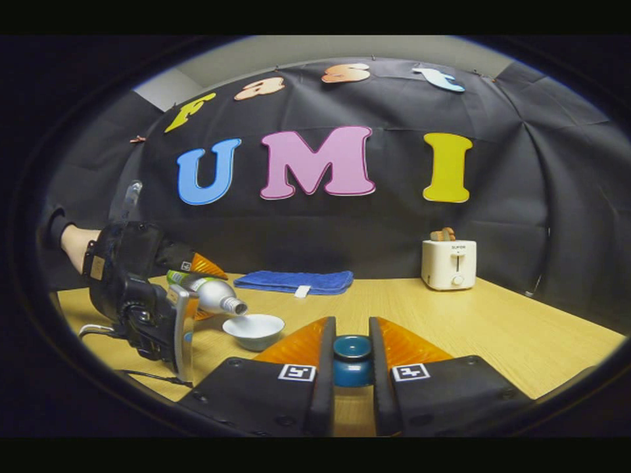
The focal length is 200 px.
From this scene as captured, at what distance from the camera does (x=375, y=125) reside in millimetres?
532

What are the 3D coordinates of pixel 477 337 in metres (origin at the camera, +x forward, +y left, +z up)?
(0.176, -0.231, -0.167)

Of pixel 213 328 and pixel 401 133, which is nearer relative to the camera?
pixel 213 328

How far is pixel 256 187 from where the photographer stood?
655mm

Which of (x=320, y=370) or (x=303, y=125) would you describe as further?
(x=303, y=125)

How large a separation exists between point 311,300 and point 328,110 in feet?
2.23

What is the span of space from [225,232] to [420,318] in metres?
0.71

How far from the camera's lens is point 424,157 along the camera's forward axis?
524 millimetres

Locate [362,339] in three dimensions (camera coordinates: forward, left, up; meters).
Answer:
(0.103, -0.026, -0.071)

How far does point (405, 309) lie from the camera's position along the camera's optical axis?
357 mm

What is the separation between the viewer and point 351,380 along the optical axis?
7.9 centimetres

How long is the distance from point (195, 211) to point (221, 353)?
2.241ft

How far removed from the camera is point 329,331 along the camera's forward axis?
0.376ft

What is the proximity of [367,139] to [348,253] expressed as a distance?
437 mm

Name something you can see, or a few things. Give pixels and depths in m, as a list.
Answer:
- teacup lid [353,354]: 0.089 m

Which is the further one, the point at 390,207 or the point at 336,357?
the point at 390,207

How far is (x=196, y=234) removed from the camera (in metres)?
0.71

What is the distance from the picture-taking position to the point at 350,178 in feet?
1.93
